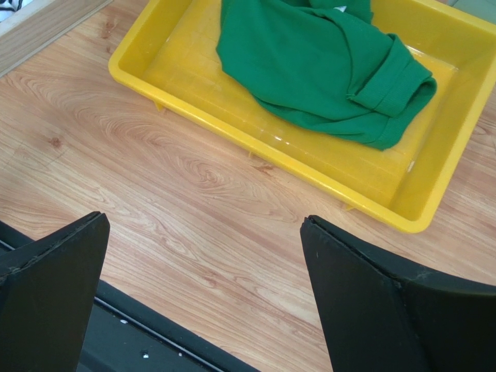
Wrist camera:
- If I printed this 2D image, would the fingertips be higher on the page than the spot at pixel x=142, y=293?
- Yes.
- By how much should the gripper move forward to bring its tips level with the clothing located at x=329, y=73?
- The clothing located at x=329, y=73 lies ahead of the gripper tips, along the gripper axis, by 0.248 meters.
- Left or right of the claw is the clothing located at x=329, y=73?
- From the hand's current position, the clothing located at x=329, y=73 is to the right.
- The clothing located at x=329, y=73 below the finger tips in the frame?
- No.
